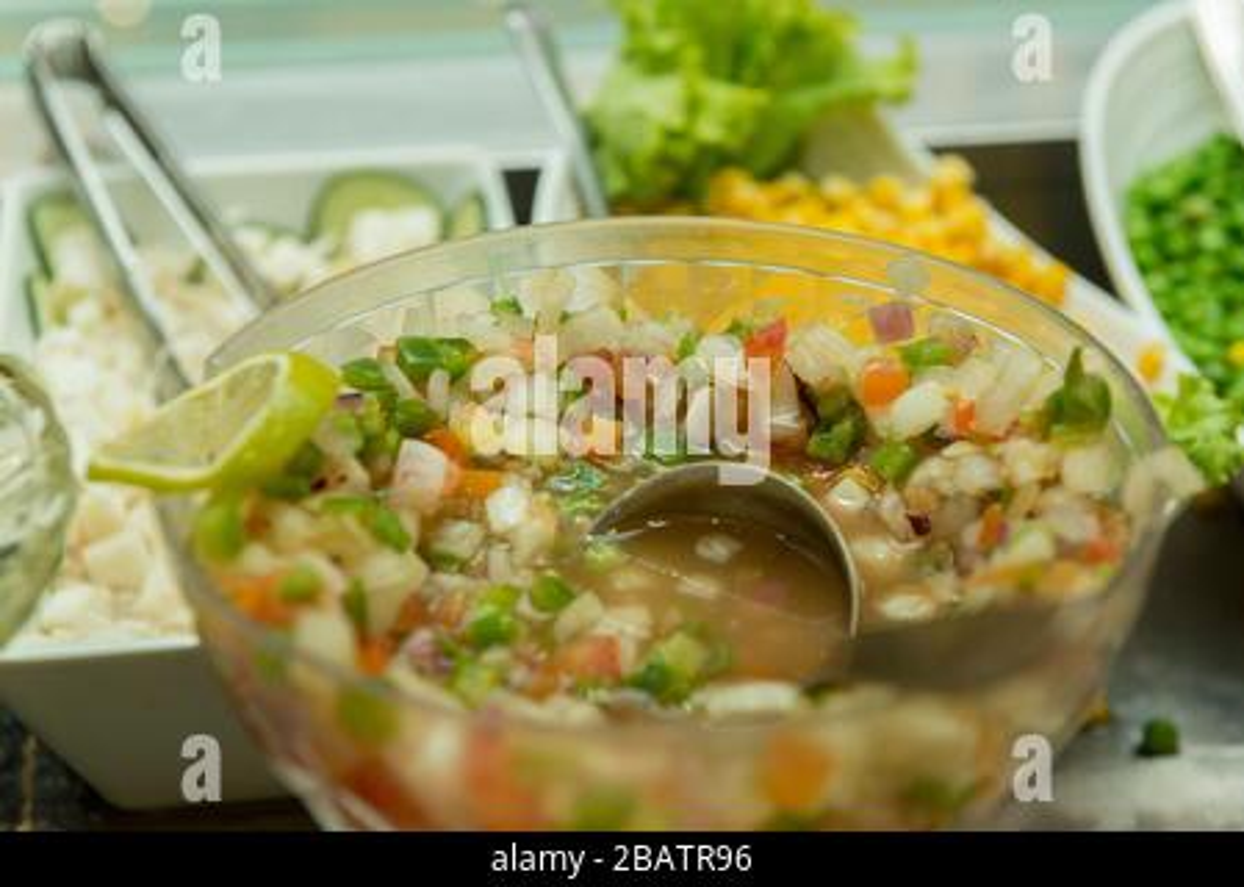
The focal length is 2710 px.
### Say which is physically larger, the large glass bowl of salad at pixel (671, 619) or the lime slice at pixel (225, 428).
It's the large glass bowl of salad.

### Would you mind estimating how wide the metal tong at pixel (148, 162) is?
It's about 1.3 inches across.

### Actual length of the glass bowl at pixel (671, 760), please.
Around 8.3 inches, longest side.

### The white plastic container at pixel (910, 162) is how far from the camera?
That's 39.5 inches.

